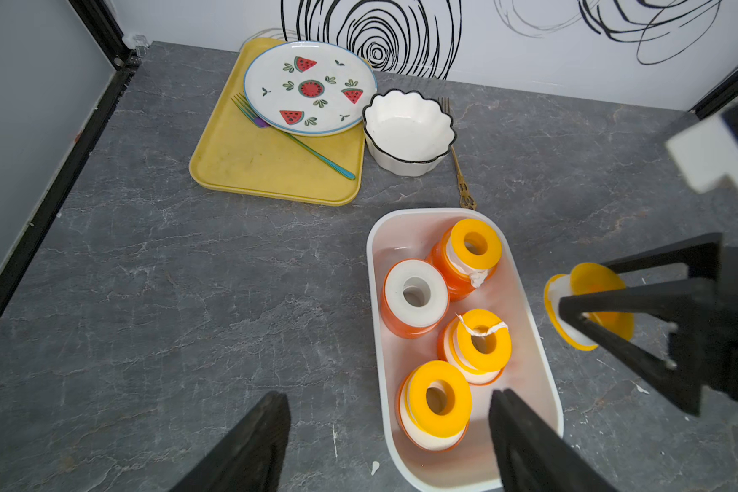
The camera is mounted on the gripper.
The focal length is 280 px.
Input: Looking down the gripper's axis, how far ahead of the tips is the teal fork seen at [318, 155], in centimetres? A rough figure will do.
Output: 36 centimetres
Input: Which way should the end effector shift to line up with the teal fork seen at [318, 155], left or right?
Output: left
